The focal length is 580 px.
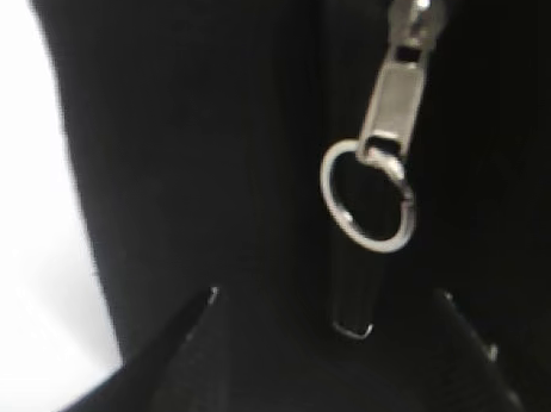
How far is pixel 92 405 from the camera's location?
0.08 meters

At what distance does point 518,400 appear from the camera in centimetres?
7.7

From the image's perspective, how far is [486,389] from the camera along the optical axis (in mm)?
83

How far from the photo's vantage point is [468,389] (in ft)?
0.30

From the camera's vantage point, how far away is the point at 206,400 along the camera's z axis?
0.10 m

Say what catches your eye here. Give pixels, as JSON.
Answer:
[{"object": "zipper", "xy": [359, 286]}]
